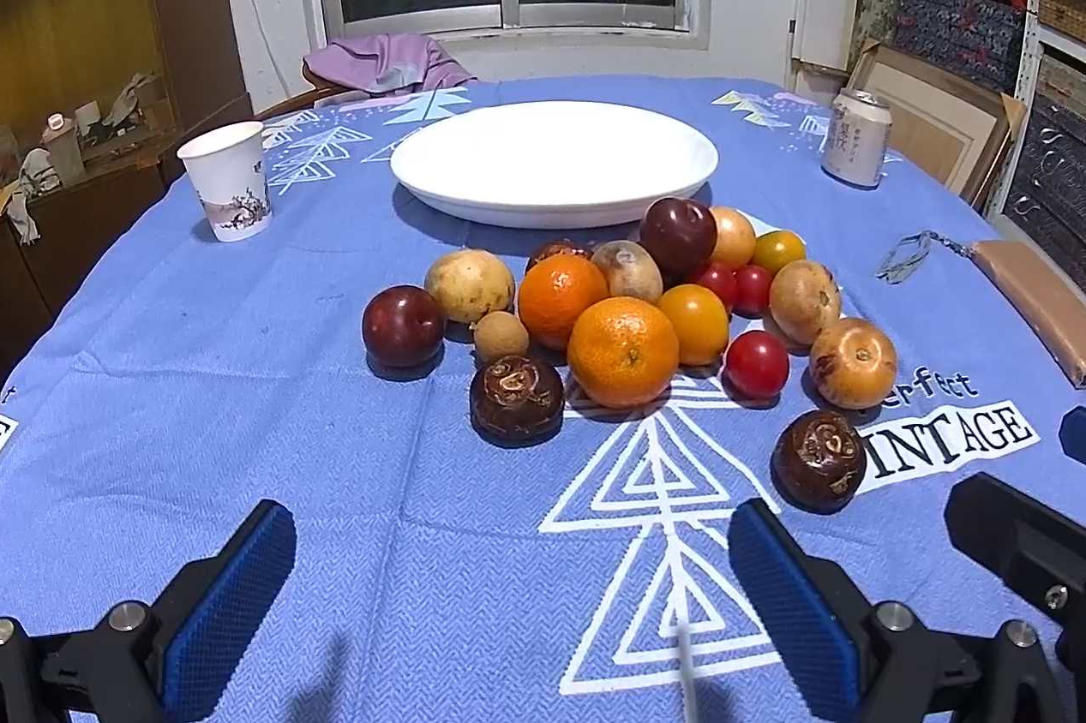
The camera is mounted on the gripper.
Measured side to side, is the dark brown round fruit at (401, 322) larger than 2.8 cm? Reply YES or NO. YES
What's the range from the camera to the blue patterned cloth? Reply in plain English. It's roughly 13.2 cm from the lens.
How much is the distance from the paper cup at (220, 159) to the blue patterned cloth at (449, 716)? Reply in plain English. Best guess: 37.9 cm.
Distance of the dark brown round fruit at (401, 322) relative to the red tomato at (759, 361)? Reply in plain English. About 16.2 cm.
